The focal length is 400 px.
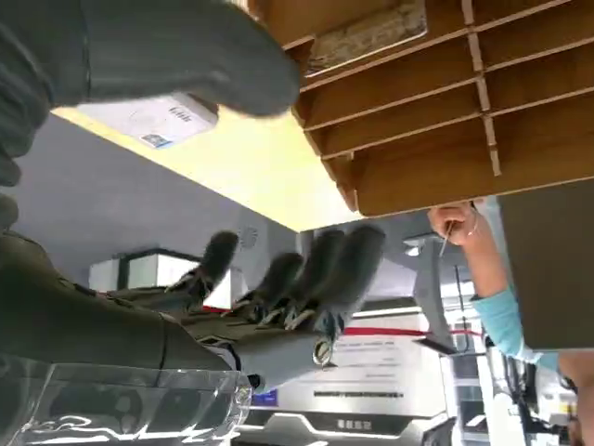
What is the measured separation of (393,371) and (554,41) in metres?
7.807

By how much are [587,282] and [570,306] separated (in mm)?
24

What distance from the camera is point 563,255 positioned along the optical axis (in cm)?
32.8

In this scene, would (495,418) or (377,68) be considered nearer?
(377,68)

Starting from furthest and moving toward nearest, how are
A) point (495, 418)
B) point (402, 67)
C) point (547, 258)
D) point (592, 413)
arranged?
point (495, 418) → point (592, 413) → point (547, 258) → point (402, 67)

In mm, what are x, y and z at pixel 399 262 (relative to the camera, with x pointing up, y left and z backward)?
(-448, -1160, -4563)

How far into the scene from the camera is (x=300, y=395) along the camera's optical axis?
26.160 feet

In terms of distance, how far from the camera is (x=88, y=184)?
89.25 inches

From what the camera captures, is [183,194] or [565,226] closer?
[565,226]

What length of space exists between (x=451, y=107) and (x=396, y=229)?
3238 millimetres

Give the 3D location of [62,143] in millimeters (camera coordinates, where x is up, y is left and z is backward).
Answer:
(371, 1096, -1855)

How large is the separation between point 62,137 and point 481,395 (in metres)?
7.143

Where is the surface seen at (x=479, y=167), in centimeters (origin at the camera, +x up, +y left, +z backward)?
(3.7, -12.1, -26.8)

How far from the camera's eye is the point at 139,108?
13.36 inches

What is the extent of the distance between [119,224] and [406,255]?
2819 mm

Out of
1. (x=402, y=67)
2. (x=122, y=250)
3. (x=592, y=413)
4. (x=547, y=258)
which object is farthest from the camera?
(x=122, y=250)

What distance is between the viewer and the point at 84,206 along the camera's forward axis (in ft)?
8.421

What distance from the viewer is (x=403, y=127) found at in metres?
0.245

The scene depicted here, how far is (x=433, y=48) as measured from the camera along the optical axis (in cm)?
22.7

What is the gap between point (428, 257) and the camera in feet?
11.832

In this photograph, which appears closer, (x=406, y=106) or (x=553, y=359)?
(x=406, y=106)

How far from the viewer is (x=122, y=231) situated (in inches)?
121.24

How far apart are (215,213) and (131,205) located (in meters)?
0.551
